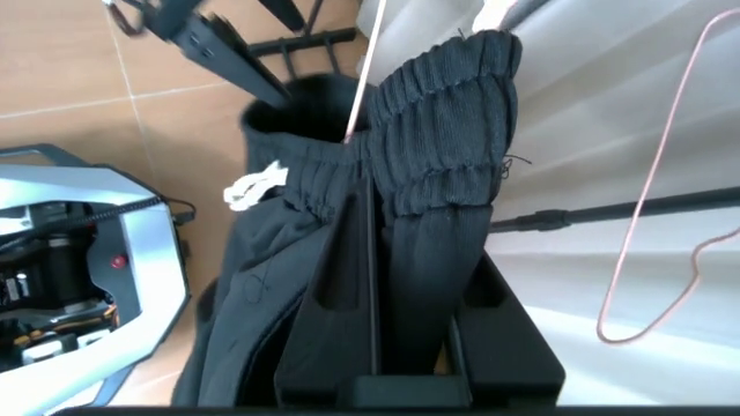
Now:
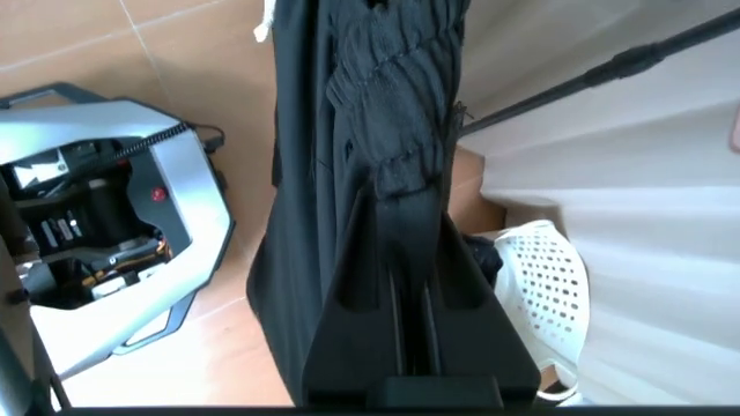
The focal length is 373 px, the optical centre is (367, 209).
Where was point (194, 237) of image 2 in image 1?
[145, 308]
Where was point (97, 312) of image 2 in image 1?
[24, 378]
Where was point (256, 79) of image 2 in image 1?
[232, 157]
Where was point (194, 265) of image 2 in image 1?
[139, 336]
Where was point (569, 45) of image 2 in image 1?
[515, 177]
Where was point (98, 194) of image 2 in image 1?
[57, 253]
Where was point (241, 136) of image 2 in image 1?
[212, 208]
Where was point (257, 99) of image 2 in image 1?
[234, 176]
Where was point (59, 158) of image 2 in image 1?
[25, 214]
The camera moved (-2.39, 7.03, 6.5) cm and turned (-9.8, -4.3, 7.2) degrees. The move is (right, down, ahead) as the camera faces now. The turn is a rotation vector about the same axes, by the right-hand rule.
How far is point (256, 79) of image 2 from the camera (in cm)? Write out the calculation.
Match in image 1: (232, 157)
Lens distortion: small
With the camera's turn undone = (232, 157) rotated by (9.8, 4.3, -7.2) degrees = (249, 108)
Disparity in y = 108 - 79 = 29 px
Pixels from centre = 108 - 209 = -101 px
Depth = (focal length * move down - pixels from centre * move ahead) / disparity = (373 * 7.03 - (-101) * 6.5) / 29 = (2622.19 - (-656.5)) / 29 = 3278.69 / 29 = 113.1 cm
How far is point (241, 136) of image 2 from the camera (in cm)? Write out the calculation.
Match in image 1: (212, 208)
Lens distortion: small
With the camera's turn undone = (212, 208) rotated by (9.8, 4.3, -7.2) degrees = (240, 162)
Disparity in y = 162 - 136 = 26 px
Pixels from centre = 162 - 209 = -47 px
Depth = (focal length * move down - pixels from centre * move ahead) / disparity = (373 * 7.03 - (-47) * 6.5) / 26 = (2622.19 - (-305.5)) / 26 = 2927.69 / 26 = 112.6 cm
